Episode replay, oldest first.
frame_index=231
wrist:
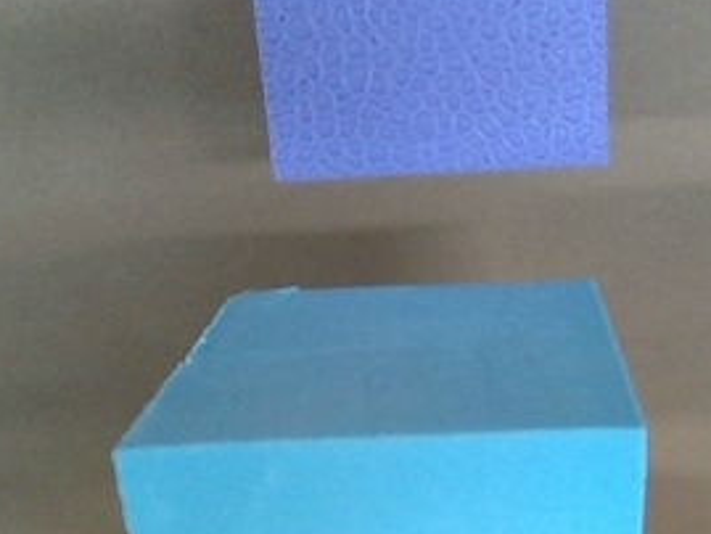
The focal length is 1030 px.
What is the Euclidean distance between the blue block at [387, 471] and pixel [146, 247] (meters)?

~0.15 m

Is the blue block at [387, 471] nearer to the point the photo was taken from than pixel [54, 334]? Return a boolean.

true

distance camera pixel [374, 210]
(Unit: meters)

~0.25 m

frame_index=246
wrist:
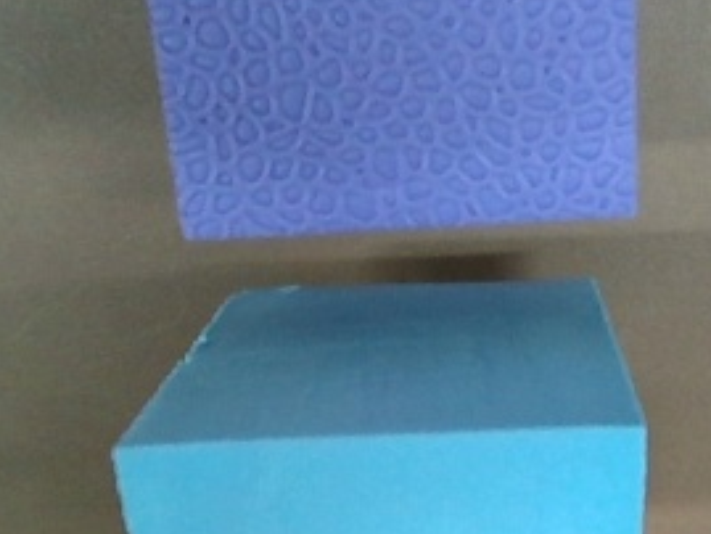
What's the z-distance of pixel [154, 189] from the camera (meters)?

~0.20 m

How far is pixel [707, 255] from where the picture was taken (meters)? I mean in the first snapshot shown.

~0.24 m

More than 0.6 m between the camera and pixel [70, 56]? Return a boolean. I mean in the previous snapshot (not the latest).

false

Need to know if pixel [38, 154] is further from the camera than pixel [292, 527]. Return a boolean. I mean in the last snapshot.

true

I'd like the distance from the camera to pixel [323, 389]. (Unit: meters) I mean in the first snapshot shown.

~0.13 m

